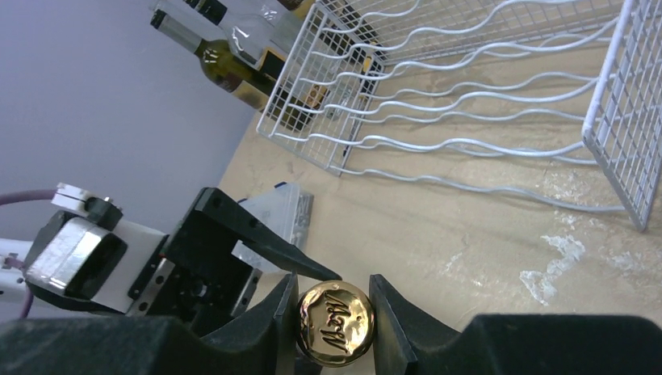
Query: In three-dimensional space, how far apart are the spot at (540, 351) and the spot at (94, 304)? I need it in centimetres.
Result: Somewhere around 29.3 centimetres.
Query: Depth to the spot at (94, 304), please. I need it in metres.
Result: 0.247 metres.
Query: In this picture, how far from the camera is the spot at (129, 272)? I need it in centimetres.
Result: 24.1 centimetres, roughly.
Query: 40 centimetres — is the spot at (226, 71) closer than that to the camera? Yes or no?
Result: No.
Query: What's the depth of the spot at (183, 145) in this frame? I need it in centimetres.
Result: 84.1 centimetres.
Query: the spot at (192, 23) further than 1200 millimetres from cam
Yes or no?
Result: No.
